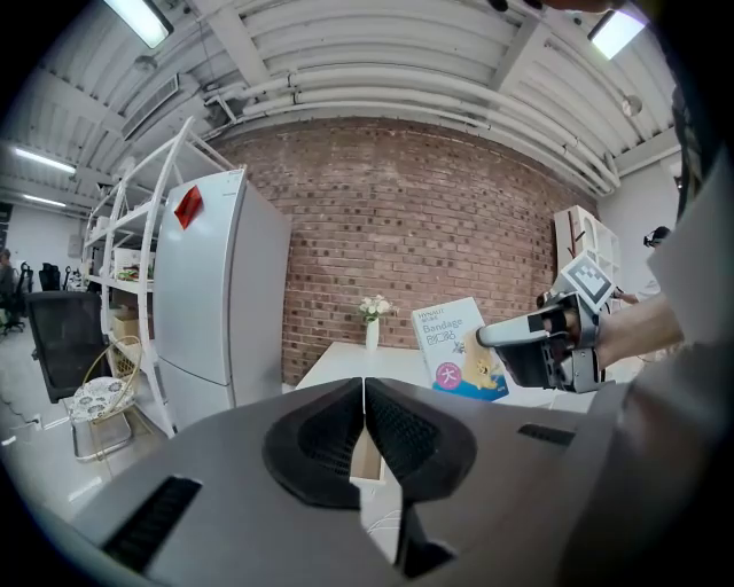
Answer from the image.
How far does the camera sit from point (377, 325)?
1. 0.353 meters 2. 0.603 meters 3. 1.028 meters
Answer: 3
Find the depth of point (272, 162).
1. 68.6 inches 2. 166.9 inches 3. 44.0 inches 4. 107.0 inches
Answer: 3
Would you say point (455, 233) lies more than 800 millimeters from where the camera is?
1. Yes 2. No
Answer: 1
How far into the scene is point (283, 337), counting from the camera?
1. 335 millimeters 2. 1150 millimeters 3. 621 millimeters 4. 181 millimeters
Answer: 2
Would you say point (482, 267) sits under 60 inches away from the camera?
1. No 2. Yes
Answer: 2
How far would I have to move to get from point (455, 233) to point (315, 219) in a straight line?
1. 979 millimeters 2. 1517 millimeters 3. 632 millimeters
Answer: 1
